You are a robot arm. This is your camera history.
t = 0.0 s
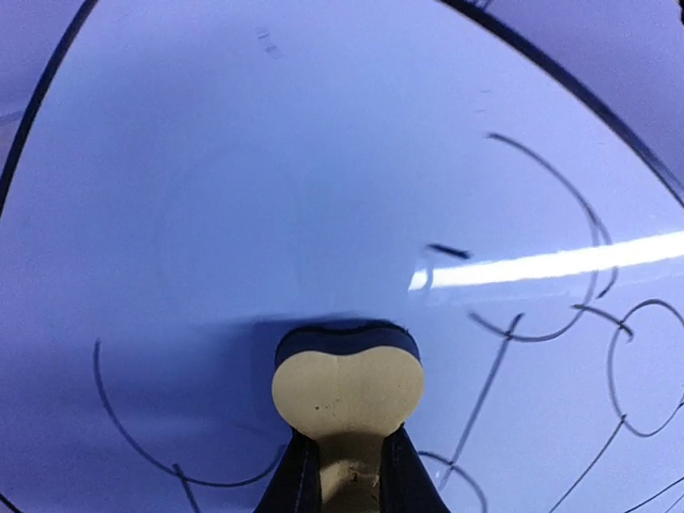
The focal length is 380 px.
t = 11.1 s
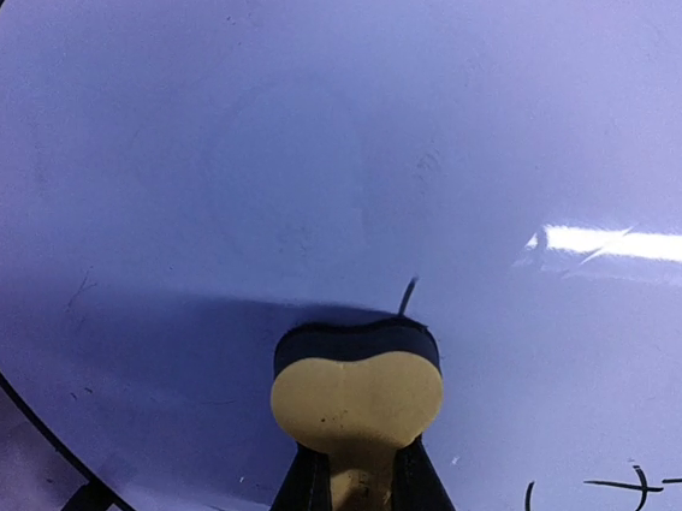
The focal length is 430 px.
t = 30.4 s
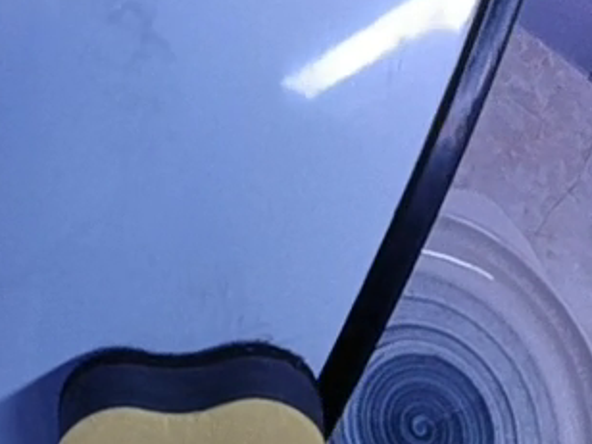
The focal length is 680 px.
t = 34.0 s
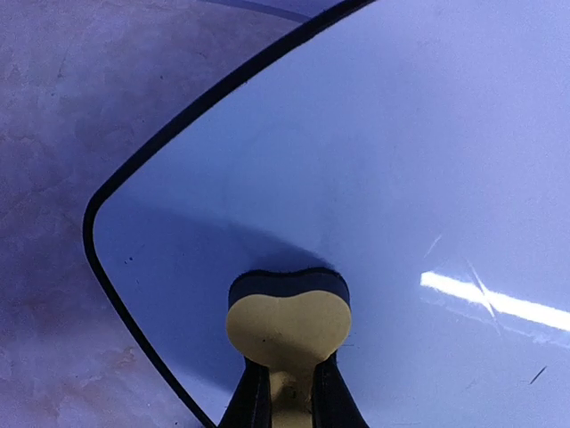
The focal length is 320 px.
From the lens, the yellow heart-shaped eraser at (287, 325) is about 0.083 m away.
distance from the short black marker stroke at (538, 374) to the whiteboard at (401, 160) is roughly 0.111 m
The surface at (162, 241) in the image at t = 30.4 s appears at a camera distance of 0.087 m.
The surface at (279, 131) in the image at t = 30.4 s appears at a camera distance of 0.086 m.
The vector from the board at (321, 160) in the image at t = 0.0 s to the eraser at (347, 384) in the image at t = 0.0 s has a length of 0.052 m.
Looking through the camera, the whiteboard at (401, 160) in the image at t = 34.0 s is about 0.096 m away.
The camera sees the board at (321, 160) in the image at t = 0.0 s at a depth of 0.089 m.
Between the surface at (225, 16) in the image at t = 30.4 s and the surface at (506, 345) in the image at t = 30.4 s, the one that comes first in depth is the surface at (225, 16) in the image at t = 30.4 s.
